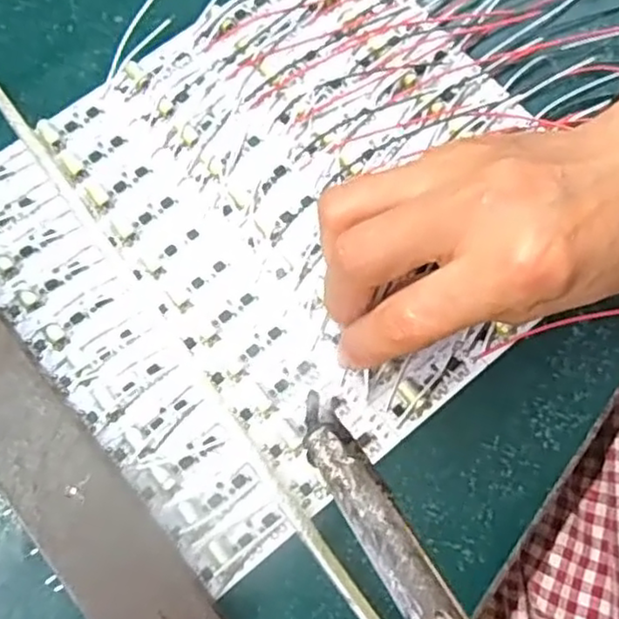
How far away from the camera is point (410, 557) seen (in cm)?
17.9

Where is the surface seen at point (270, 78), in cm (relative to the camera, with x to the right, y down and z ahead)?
(-1.7, -10.1, 29.9)

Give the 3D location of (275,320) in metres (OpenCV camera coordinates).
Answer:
(-0.014, 0.004, 0.274)

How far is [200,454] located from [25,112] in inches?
6.62

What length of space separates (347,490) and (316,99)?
0.178m

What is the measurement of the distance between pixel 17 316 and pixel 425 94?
0.636 feet

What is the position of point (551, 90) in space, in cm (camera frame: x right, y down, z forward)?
(10.9, -9.9, 31.3)

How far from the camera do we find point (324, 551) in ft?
0.800

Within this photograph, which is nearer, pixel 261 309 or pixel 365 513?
pixel 365 513

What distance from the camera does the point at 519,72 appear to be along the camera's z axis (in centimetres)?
31.2

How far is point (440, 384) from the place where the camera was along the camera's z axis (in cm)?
27.1

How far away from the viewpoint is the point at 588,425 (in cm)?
27.3

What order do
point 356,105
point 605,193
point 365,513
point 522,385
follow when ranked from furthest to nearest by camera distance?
point 356,105, point 522,385, point 605,193, point 365,513

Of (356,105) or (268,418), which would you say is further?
(356,105)

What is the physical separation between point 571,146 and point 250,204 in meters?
0.125

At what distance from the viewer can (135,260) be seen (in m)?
0.276

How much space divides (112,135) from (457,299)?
0.168m

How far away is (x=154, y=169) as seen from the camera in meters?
0.289

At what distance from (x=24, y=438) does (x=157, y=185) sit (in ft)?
0.376

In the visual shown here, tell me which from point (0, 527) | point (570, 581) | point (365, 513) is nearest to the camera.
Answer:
point (365, 513)

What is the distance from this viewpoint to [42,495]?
0.769 feet

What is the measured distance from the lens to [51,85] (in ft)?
0.986
